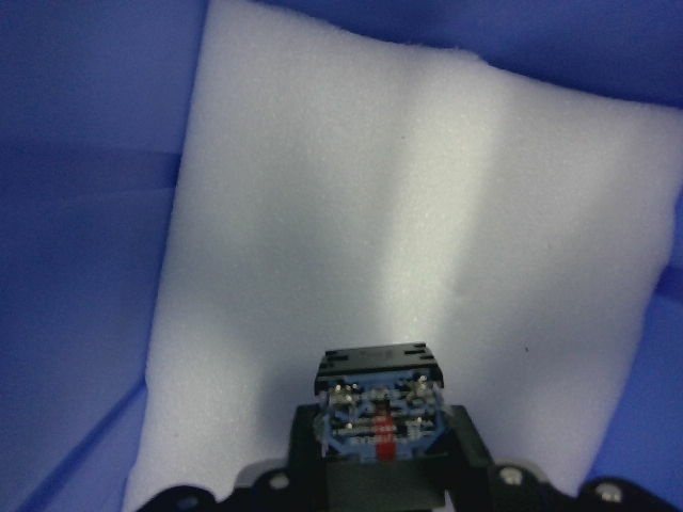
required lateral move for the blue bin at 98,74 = left
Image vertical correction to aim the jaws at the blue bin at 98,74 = up
